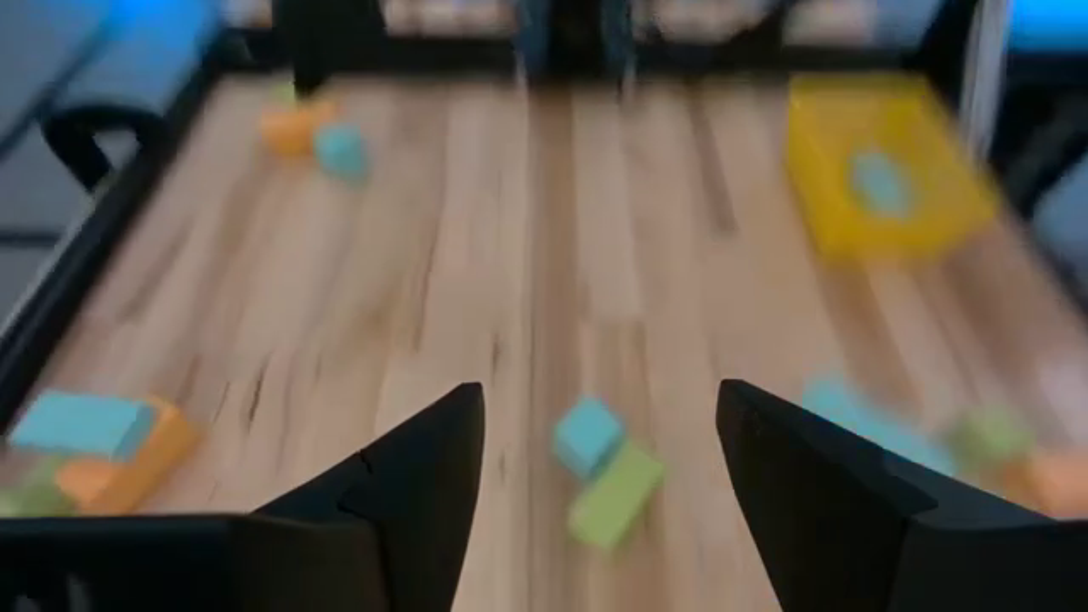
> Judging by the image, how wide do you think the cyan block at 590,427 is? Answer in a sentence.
That'd be about 1.5 inches.
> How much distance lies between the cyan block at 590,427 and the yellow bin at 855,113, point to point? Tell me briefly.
Estimated: 14.7 inches.
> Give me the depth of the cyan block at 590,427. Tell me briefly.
Depth: 12.3 inches.
